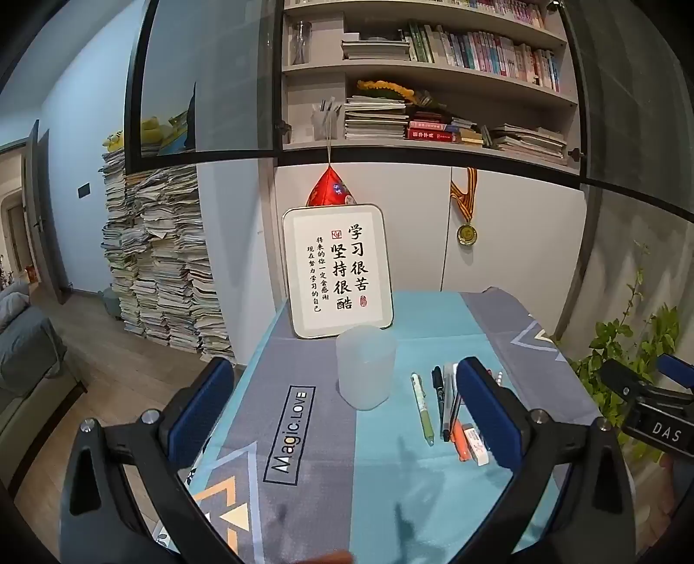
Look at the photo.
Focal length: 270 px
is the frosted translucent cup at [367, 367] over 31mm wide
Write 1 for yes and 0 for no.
1
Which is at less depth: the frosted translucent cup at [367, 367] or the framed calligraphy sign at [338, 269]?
Should be the frosted translucent cup.
